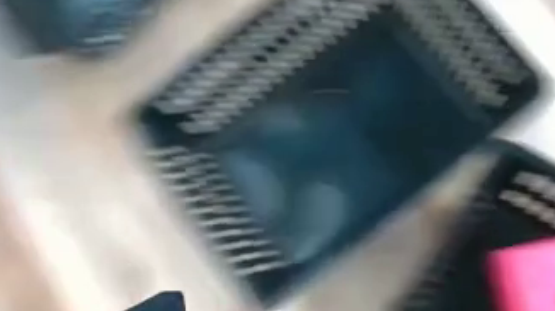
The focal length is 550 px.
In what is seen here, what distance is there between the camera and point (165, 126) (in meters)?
0.264

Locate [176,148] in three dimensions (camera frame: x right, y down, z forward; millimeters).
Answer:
(-46, -3, 264)

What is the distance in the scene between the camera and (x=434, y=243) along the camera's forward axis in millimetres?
267

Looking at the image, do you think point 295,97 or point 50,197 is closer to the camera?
point 295,97

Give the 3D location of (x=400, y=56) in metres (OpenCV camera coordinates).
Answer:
(0.065, -0.051, 0.286)

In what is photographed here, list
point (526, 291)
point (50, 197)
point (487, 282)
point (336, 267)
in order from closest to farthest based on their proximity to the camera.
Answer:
point (526, 291), point (487, 282), point (336, 267), point (50, 197)

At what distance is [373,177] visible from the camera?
278 mm

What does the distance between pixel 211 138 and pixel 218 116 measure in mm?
12

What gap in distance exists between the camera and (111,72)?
327 millimetres

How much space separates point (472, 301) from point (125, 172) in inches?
7.73

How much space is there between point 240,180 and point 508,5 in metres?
0.166

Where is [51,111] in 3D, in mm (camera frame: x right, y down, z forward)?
(-127, -24, 330)

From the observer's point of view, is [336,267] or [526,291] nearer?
[526,291]

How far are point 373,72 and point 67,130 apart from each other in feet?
0.572

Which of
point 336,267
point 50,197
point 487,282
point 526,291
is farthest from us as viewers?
point 50,197

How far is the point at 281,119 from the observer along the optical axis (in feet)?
0.965

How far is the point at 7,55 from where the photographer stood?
1.127ft

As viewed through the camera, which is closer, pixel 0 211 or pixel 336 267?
pixel 336 267

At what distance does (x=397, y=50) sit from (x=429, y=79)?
0.075 feet

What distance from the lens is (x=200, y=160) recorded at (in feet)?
0.893

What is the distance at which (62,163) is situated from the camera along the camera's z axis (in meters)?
0.321

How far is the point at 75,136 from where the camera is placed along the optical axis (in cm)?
32.3

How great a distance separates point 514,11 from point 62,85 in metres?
0.252
